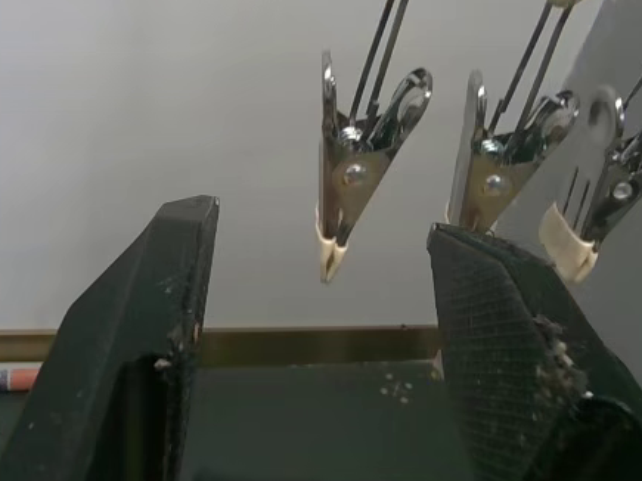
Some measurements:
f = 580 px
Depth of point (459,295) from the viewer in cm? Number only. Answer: 9
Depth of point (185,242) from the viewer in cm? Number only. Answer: 8
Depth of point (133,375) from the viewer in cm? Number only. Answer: 6
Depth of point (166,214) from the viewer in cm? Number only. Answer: 9
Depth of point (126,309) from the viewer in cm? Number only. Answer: 7
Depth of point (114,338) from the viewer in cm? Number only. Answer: 6
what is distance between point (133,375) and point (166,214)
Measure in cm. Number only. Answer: 3
